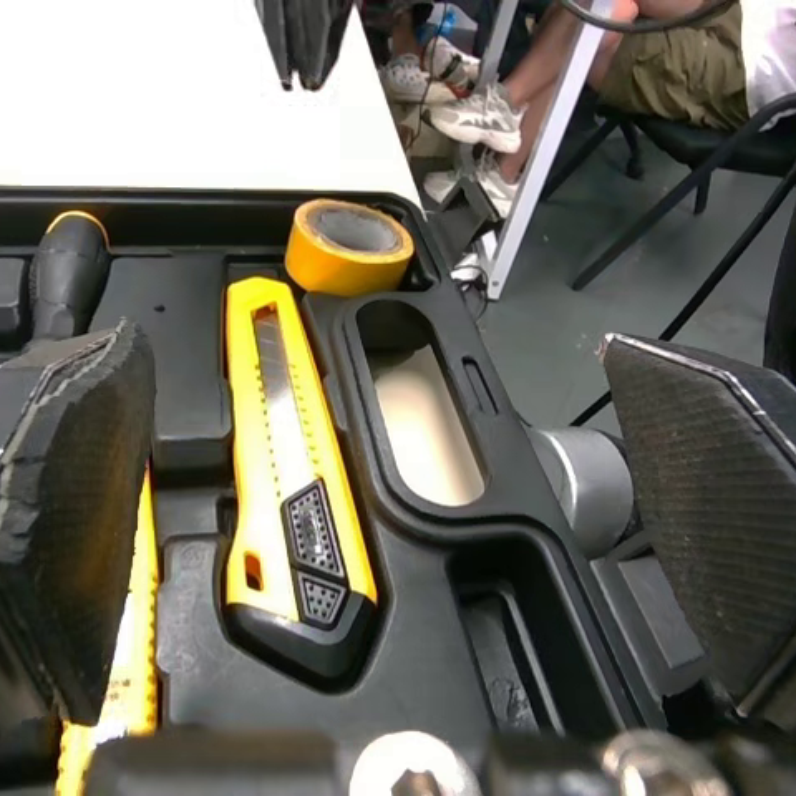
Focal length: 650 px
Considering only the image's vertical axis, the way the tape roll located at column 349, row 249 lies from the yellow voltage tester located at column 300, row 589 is up.
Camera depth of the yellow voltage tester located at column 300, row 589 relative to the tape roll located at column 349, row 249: closer.
